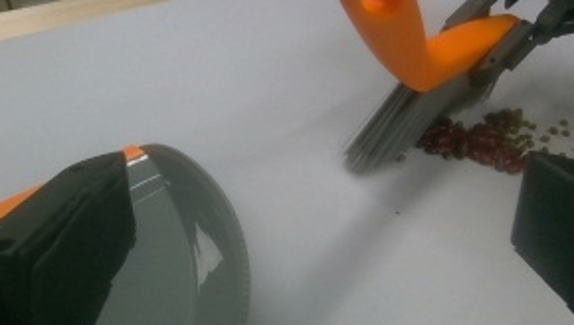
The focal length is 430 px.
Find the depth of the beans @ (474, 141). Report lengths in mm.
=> 278 mm
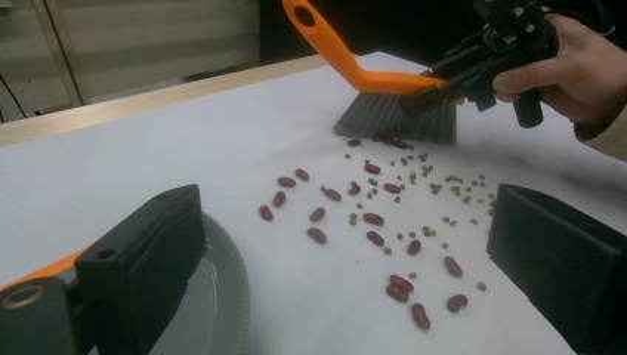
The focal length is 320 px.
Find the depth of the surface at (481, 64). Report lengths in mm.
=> 293 mm
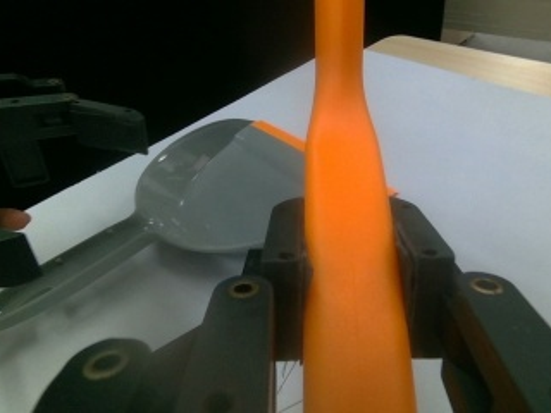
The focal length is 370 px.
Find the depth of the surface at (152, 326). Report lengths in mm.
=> 237 mm
